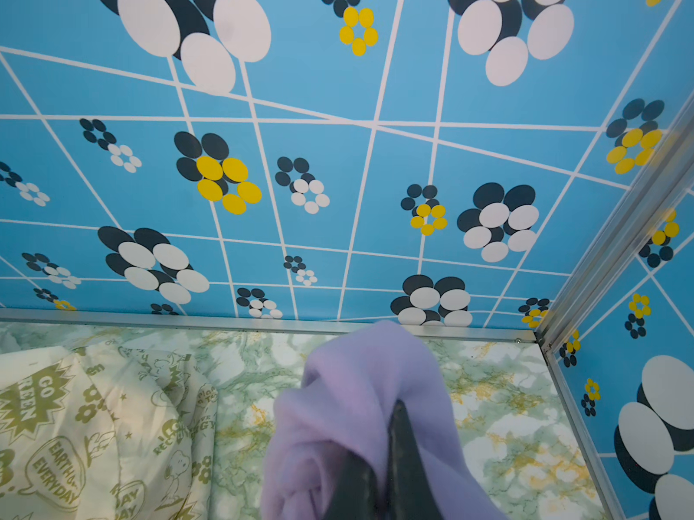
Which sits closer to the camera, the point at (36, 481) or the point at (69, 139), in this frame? point at (36, 481)
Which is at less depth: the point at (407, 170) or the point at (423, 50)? point at (423, 50)
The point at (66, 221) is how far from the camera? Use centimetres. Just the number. 49.2
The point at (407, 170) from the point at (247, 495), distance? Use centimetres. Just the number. 44.8
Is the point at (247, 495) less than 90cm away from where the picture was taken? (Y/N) Y
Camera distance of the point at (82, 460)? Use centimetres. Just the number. 33.8
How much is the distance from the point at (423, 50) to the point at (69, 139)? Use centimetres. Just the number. 44.2
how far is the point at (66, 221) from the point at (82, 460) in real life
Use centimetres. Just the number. 33.4
